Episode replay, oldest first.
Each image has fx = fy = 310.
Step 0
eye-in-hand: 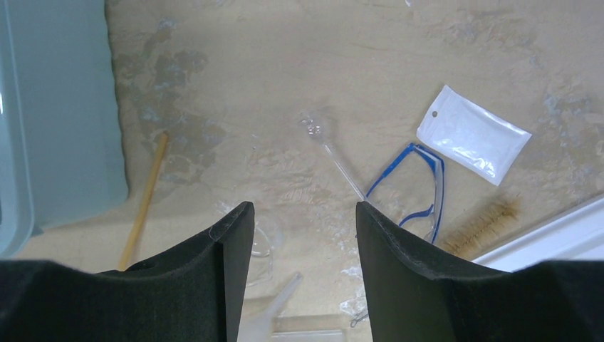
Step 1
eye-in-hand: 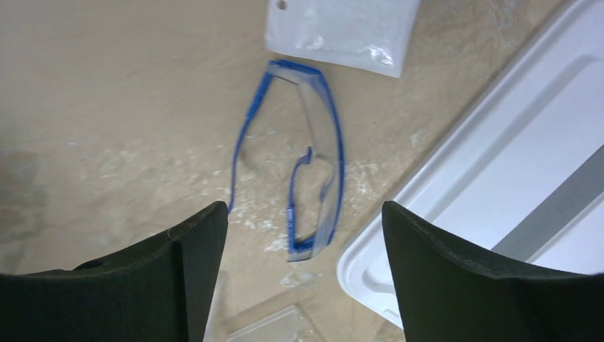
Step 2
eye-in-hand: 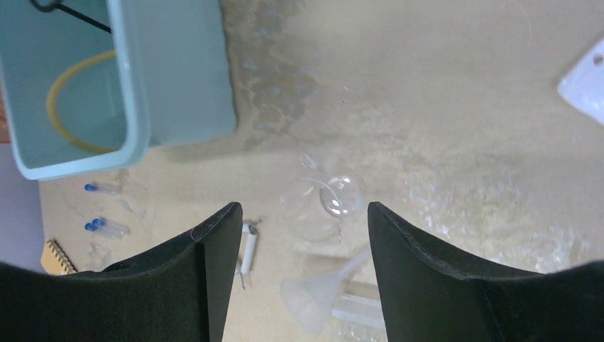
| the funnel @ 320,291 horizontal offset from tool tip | 1.6cm to the right. |
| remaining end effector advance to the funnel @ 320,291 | 3.2cm. |
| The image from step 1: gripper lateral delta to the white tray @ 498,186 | 14.9cm to the right. |
